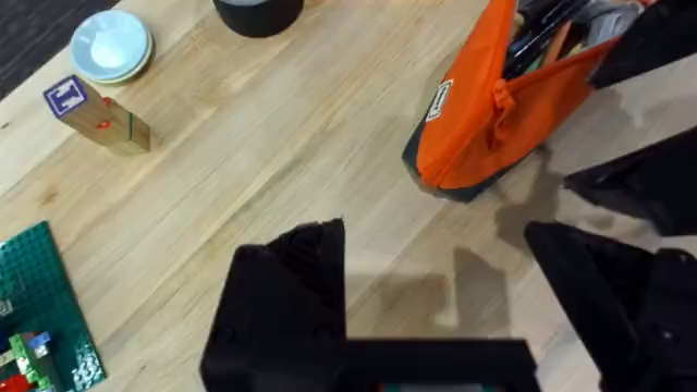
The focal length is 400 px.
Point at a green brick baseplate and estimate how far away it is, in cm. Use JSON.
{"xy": [44, 299], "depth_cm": 35.7}
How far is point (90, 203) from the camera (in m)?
0.381
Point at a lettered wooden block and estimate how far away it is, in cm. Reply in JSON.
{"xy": [94, 112], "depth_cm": 32.0}
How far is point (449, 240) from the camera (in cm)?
35.5
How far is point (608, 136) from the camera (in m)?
0.369
